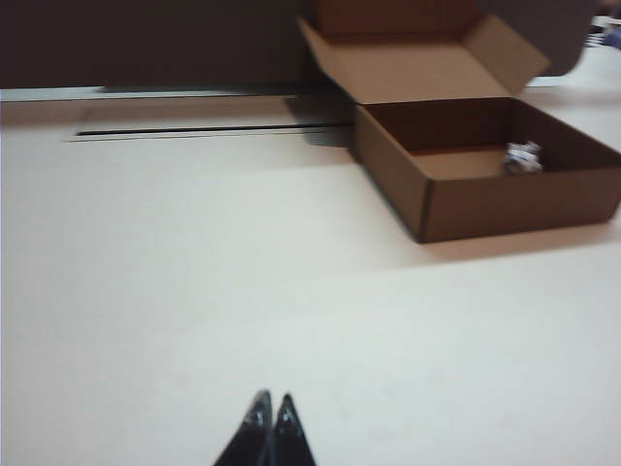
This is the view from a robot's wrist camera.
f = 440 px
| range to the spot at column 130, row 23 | 59.8cm. |
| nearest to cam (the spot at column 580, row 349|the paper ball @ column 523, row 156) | The spot at column 580, row 349. |
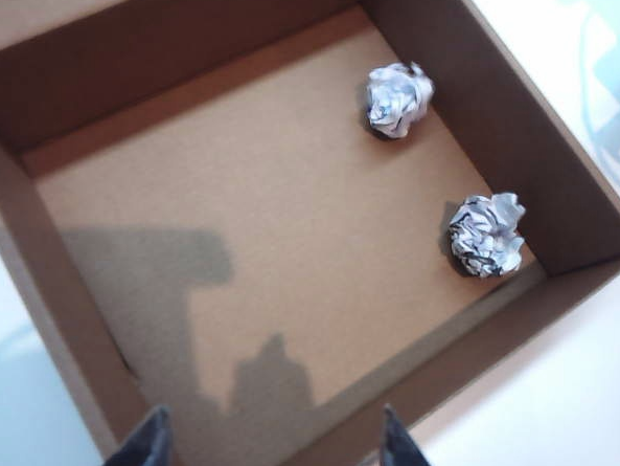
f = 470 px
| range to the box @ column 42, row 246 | 18.7cm. |
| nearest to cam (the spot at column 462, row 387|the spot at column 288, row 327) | The spot at column 462, row 387. |
